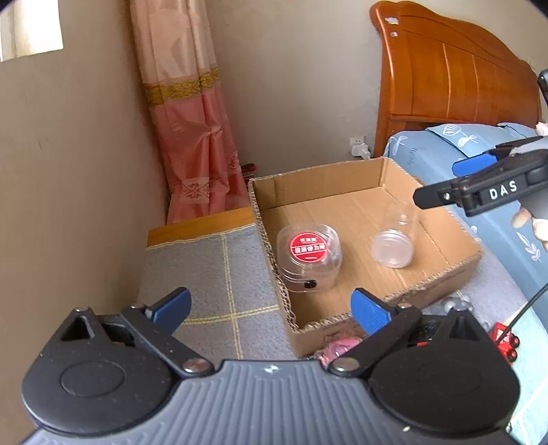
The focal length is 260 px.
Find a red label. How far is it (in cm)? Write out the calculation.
Position in the image: (309, 248)
Edges: (289, 247), (327, 247)
Apparent size = 327 - 289 = 38 px
Real size ≈ 4.4 cm
Depth = focal length · real size / apparent size = 260 · 4.4 / 38 = 30.1 cm
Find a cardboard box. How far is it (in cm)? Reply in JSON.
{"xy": [347, 196], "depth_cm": 43.6}
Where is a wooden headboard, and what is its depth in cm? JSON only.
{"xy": [446, 70], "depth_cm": 81.5}
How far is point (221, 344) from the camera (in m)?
0.271
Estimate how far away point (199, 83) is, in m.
0.595
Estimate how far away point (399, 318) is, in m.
0.081
